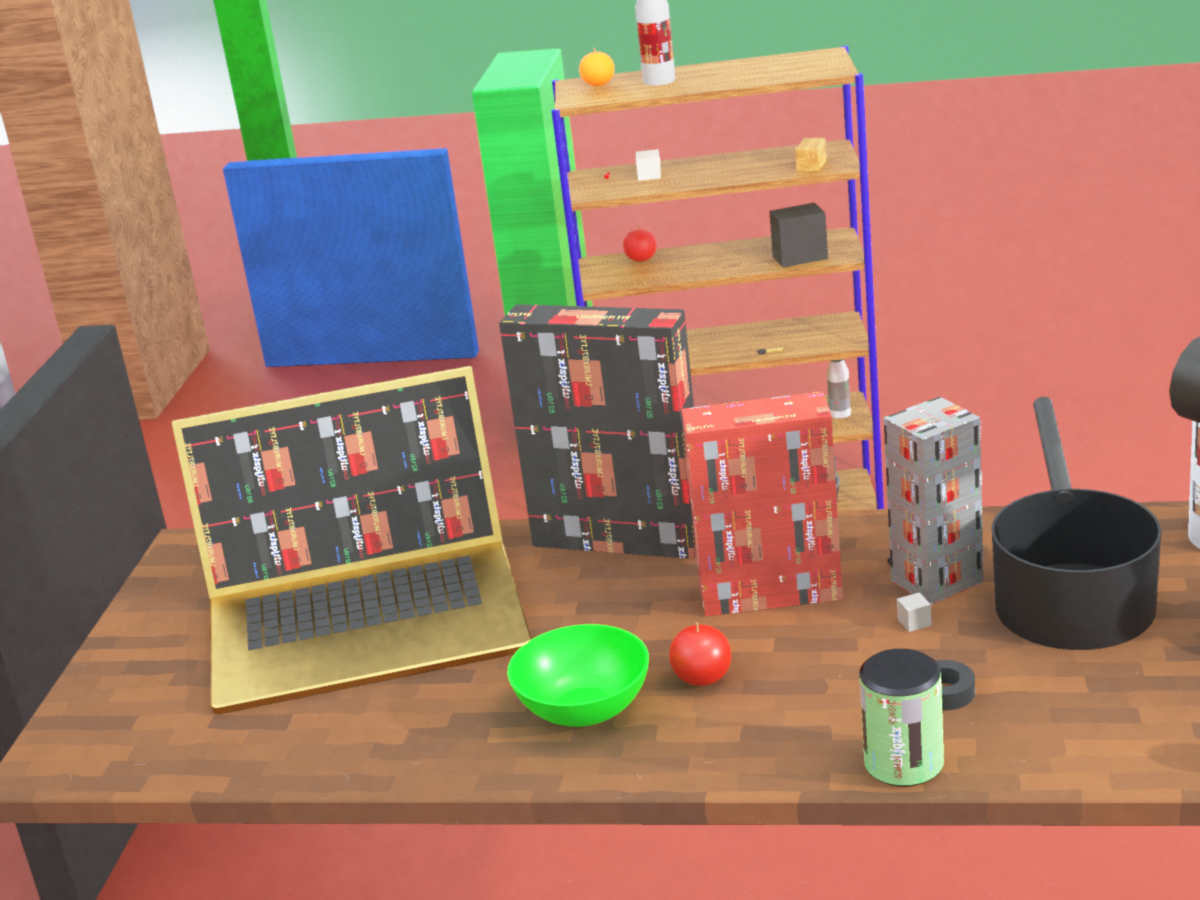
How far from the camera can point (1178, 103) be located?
573.3 centimetres

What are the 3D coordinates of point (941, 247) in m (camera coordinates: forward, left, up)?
(4.906, -0.915, 0.543)

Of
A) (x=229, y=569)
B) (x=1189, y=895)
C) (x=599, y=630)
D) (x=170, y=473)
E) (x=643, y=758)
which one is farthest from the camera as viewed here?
(x=170, y=473)

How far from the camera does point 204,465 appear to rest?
6.887 ft

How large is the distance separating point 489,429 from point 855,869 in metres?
1.75

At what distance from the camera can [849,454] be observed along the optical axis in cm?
393.2

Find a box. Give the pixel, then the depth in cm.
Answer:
(602,426), 206.3 cm

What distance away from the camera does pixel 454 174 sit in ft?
19.42

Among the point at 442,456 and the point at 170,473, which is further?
the point at 170,473

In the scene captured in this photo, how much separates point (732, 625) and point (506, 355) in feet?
1.30

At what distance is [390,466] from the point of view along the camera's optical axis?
2.13m

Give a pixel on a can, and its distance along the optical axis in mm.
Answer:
(902,717), 1662 mm

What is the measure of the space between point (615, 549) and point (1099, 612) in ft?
1.87

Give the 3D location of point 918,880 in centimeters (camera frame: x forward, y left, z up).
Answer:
(272.7, -47.4, -64.1)

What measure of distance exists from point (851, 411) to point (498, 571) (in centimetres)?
170.6

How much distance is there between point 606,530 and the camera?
6.985ft

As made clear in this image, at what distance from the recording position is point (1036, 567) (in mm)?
1837

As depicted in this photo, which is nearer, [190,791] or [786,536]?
[190,791]

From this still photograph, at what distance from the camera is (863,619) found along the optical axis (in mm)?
1959
